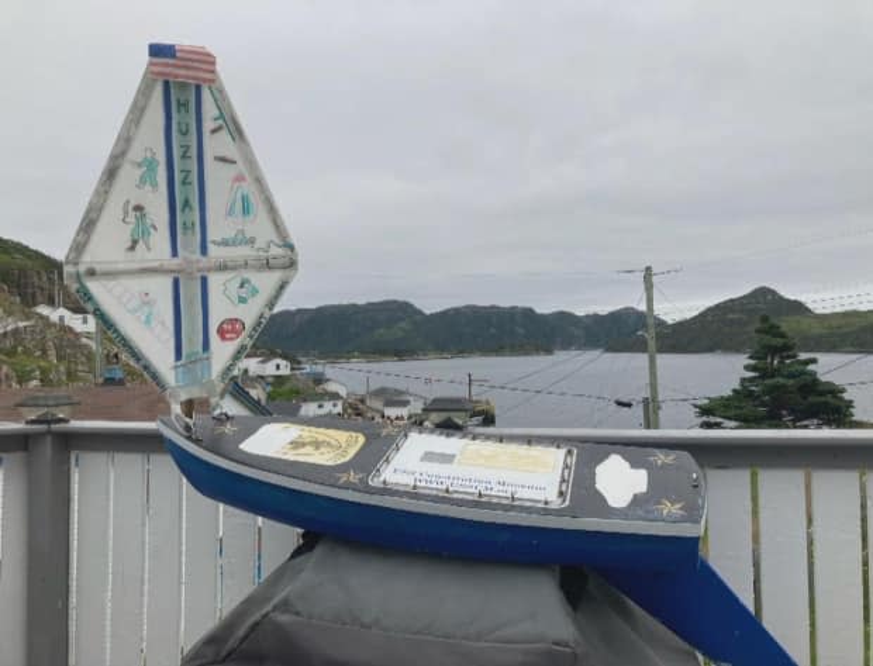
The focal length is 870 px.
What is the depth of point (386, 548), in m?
2.210
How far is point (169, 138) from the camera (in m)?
2.253
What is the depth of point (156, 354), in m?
2.258
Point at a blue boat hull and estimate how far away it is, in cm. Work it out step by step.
Location: (431, 527)
Endpoints: (182, 472), (693, 565)
Size in pixels = sqrt((693 - 182)^2 + (565 - 472)^2) = 519 px
True size ≈ 132.0 cm
Depth = focal length * true size / size in pixels = 870 * 132.0 / 519 = 221.3 cm
